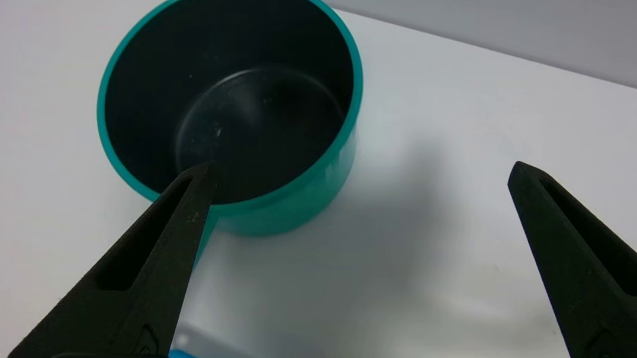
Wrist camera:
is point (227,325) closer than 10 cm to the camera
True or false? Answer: false
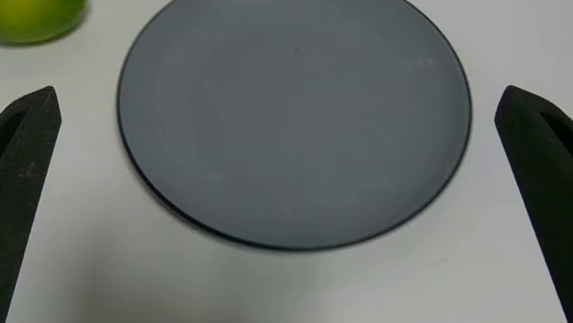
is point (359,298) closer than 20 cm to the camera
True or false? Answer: false
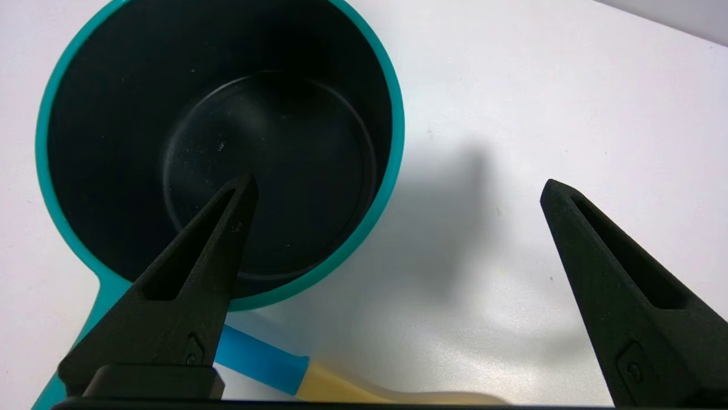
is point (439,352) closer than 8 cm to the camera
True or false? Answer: false
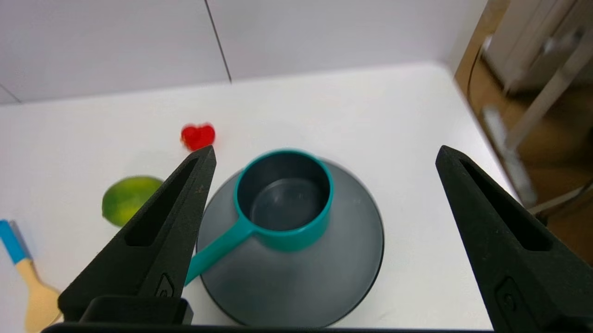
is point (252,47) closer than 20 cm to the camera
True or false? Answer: false
